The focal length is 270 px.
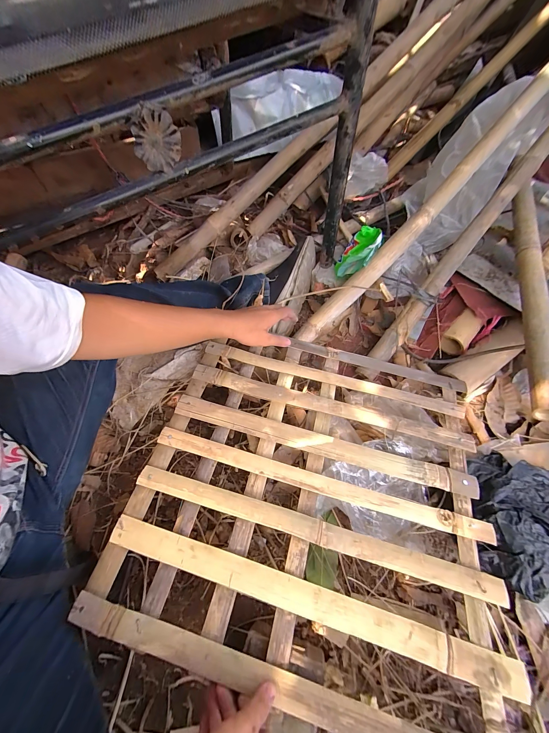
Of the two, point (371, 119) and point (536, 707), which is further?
point (371, 119)

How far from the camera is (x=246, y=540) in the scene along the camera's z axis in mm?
385

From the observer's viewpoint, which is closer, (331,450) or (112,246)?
(331,450)

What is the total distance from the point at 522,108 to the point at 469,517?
34.37 inches

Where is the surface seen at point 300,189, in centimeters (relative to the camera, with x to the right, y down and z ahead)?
(7.4, -50.9, 77.5)

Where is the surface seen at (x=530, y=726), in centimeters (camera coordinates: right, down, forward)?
(31.9, 44.7, 33.5)

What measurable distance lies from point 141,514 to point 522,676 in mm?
506

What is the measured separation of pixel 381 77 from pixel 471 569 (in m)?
1.232

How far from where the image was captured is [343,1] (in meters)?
0.386

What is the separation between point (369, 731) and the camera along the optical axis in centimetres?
27.8

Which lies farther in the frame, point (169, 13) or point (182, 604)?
point (182, 604)

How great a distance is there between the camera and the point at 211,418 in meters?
0.475

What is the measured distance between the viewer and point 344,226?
757mm

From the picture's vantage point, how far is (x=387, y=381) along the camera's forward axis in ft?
1.915

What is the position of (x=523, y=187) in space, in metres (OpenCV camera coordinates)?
(0.607, -0.436, 0.655)

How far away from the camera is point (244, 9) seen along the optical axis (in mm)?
300

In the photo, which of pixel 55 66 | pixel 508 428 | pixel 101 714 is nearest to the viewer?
pixel 55 66

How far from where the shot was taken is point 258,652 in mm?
319

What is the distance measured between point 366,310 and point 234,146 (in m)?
0.503

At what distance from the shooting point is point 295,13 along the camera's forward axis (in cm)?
36.4

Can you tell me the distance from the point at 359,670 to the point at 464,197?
40.52 inches

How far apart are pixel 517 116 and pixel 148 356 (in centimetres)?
101.0

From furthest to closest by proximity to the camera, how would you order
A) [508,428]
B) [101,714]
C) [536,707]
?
[508,428]
[536,707]
[101,714]
